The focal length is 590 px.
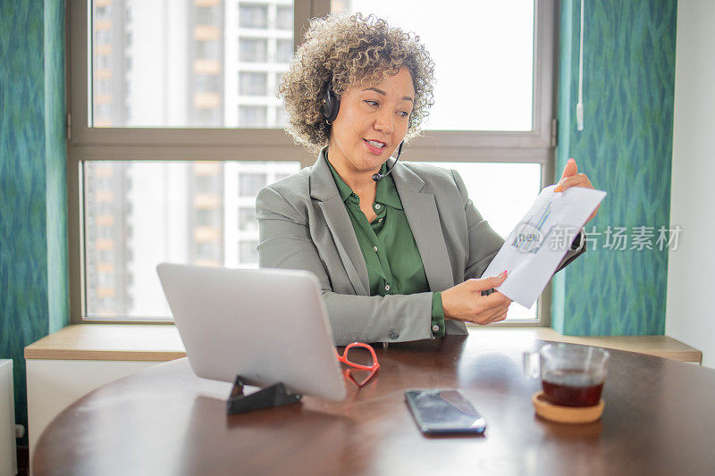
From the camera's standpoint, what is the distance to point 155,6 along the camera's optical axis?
8.36 feet

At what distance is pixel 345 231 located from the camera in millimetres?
1542

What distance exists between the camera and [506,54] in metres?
2.58

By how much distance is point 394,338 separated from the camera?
4.30 ft

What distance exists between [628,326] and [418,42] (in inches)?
59.1

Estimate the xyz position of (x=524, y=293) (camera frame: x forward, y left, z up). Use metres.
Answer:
(1.20, -0.34, -0.11)

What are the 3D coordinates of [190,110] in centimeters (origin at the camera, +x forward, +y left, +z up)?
(256, 72, 55)

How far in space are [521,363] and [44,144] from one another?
80.9 inches

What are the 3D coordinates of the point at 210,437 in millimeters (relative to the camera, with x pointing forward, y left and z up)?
(828, 205, -278)

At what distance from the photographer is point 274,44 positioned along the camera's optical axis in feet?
8.34

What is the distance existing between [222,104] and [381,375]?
1800mm

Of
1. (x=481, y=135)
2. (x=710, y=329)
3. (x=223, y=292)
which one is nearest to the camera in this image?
(x=223, y=292)

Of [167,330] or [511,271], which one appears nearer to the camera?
[511,271]

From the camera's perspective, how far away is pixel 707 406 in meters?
0.94

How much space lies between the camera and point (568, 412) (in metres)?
0.85

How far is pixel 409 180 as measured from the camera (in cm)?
171

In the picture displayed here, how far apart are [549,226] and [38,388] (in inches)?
75.7

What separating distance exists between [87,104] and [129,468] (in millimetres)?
2149

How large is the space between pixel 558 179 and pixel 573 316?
0.57 m

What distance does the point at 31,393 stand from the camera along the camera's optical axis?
2176mm

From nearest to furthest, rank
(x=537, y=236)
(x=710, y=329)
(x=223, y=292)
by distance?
(x=223, y=292) < (x=537, y=236) < (x=710, y=329)

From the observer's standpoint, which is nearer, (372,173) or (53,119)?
(372,173)

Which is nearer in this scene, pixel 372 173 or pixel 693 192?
pixel 372 173
